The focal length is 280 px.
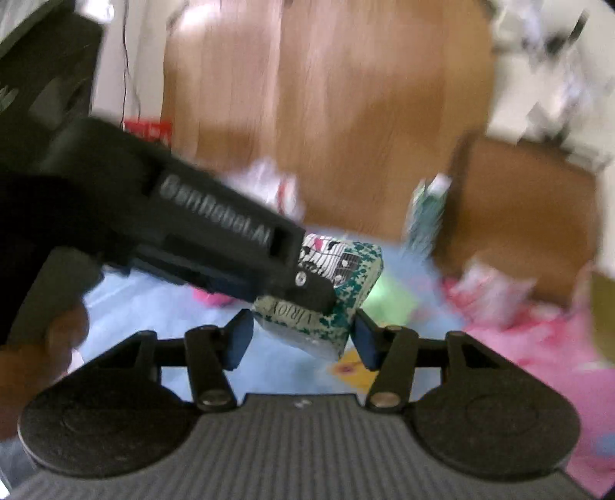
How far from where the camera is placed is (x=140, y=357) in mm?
70

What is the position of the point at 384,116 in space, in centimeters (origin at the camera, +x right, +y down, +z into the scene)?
(15.8, -23.8, 47.7)

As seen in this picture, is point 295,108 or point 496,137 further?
point 295,108

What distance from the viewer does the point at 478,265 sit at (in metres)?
0.270

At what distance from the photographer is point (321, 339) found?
0.131 m

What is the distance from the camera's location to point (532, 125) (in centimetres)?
36.1

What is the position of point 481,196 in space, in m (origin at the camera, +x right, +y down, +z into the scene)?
(0.320, -0.085, 0.428)

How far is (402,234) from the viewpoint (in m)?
0.520

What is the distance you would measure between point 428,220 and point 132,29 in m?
1.066

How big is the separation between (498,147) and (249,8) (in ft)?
2.049

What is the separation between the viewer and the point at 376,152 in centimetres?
50.8

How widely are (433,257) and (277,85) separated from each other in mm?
465

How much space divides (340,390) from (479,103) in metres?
0.501

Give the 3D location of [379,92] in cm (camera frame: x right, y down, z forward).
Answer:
(14.8, -28.3, 46.5)

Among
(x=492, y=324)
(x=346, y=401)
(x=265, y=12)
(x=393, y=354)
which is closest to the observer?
(x=346, y=401)

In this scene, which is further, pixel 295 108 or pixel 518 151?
pixel 295 108

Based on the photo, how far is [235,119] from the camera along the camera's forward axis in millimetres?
620

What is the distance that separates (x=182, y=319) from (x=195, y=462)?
0.727 ft

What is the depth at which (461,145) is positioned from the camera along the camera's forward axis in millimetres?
423

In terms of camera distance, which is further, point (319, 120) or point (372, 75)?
point (319, 120)

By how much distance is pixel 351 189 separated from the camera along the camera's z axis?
0.549 meters

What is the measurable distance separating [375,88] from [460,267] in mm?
352

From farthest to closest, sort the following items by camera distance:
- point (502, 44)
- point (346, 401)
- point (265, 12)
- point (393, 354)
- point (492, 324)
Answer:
point (265, 12) → point (502, 44) → point (492, 324) → point (393, 354) → point (346, 401)
